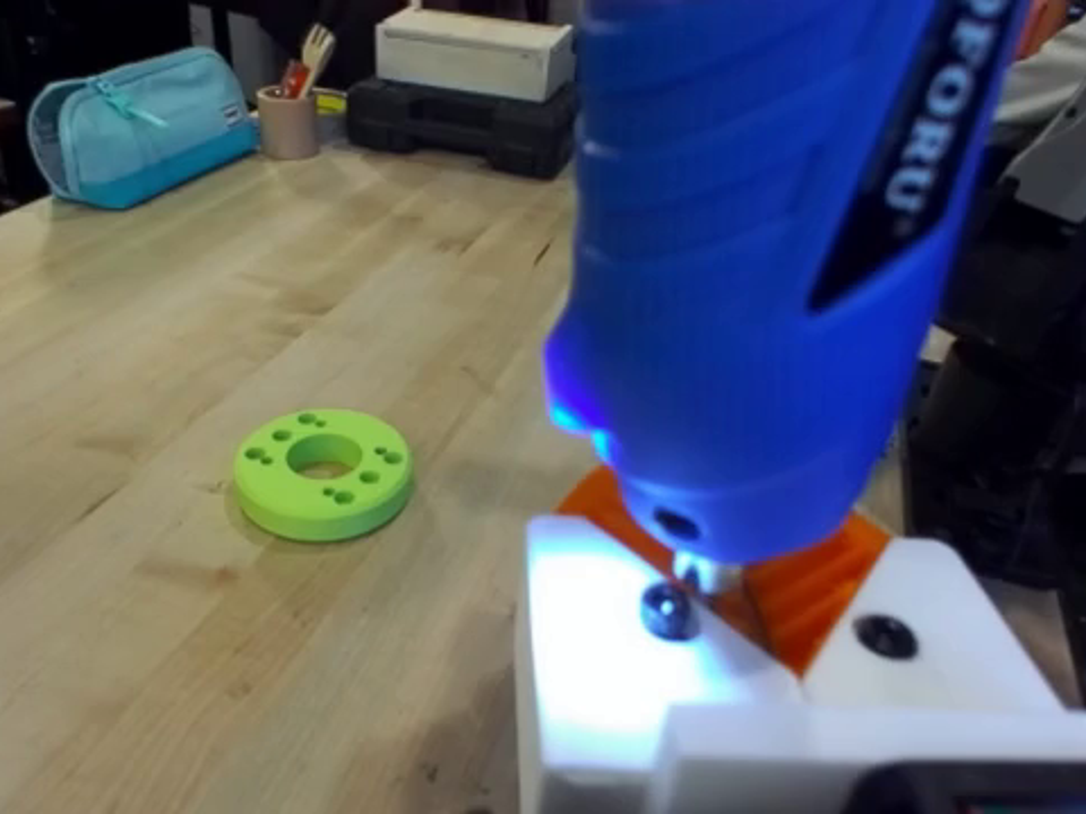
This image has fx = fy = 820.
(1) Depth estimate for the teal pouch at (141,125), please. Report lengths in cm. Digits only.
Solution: 68.7
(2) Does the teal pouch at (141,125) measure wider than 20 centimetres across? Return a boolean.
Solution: False
